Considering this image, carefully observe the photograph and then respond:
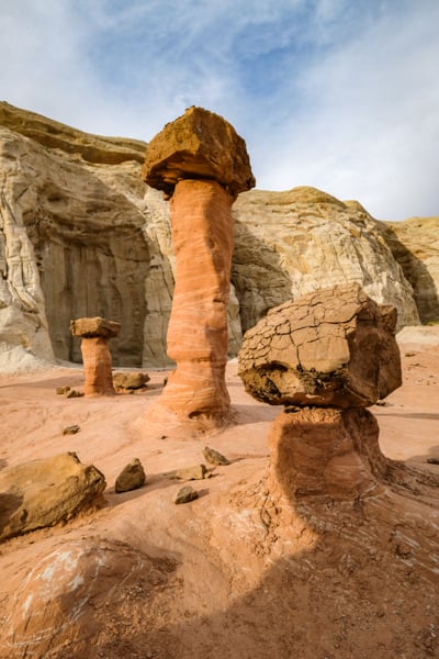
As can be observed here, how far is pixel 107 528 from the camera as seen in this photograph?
2.09 metres

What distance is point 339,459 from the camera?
2.12m

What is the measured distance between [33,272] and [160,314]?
649 centimetres

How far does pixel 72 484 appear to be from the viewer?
2.62 meters

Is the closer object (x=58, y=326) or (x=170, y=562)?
(x=170, y=562)

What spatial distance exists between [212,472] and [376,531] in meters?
1.49

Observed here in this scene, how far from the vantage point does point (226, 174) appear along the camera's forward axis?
5672 mm

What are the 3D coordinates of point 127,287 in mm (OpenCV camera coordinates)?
(-5438, -2508, 19953)

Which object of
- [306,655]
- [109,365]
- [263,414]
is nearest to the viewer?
[306,655]

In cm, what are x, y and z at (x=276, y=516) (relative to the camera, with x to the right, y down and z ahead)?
(35, 117, 210)

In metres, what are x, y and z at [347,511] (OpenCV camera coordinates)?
(0.75, 1.07, 1.98)

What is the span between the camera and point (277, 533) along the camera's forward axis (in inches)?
79.0

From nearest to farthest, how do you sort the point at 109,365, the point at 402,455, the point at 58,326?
the point at 402,455 → the point at 109,365 → the point at 58,326

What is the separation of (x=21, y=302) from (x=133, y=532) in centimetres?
1454

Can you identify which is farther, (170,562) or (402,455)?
(402,455)

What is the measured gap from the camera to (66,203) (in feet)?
61.2

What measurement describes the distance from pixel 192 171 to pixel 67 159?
1832 cm

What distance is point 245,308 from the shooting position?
2214 centimetres

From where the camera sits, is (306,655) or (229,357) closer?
(306,655)

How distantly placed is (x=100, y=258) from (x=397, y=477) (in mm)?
20034

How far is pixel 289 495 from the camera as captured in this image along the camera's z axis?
7.05 feet

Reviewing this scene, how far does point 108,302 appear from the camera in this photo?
19.8m

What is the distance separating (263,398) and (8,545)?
1.98 metres
